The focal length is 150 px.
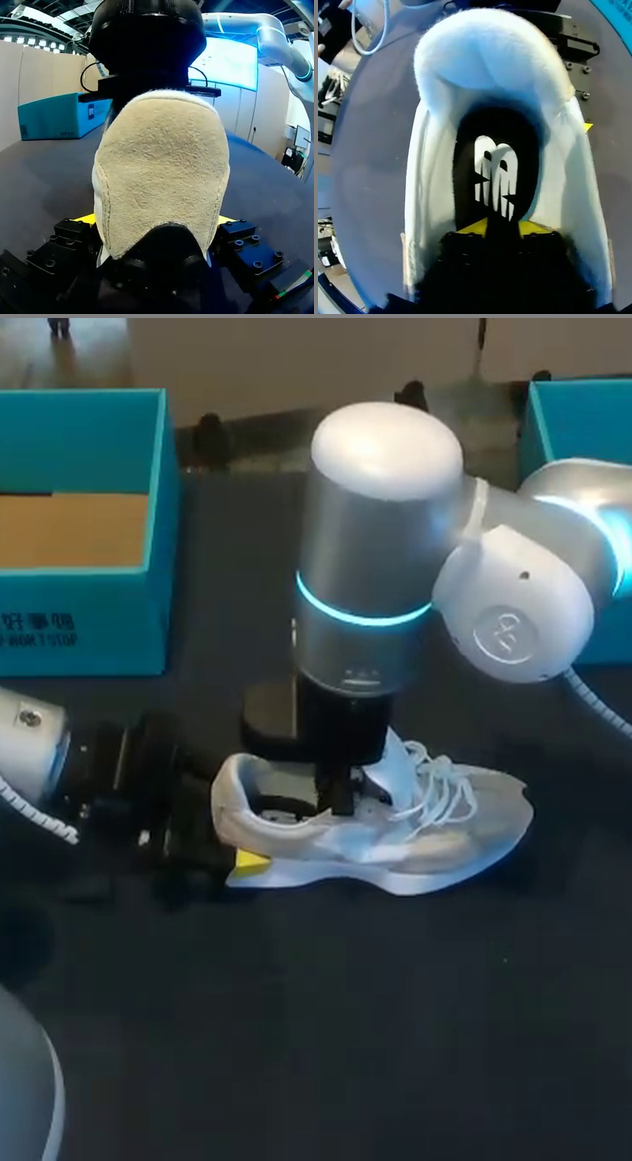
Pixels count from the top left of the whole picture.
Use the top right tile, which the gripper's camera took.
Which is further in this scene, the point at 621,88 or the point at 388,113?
the point at 388,113

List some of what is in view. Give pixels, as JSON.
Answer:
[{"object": "insole", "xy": [497, 165]}]

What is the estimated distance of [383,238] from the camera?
17.3 cm

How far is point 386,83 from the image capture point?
0.694 feet

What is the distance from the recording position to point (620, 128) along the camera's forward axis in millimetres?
107

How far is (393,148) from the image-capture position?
0.592 ft

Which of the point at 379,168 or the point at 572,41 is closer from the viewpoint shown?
the point at 572,41

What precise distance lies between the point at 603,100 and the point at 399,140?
0.248 meters

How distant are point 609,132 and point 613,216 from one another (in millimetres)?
89

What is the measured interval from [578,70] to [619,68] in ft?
0.488

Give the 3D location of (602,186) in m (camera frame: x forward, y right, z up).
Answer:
(0.108, 0.121, -0.028)

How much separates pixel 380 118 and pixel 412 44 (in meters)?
0.152

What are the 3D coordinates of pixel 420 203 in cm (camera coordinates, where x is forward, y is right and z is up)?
(6.8, -2.7, -2.2)

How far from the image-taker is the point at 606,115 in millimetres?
115

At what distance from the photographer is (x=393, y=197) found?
172mm

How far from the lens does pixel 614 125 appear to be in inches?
4.34

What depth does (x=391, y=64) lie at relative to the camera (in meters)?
0.220

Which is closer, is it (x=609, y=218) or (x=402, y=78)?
(x=609, y=218)
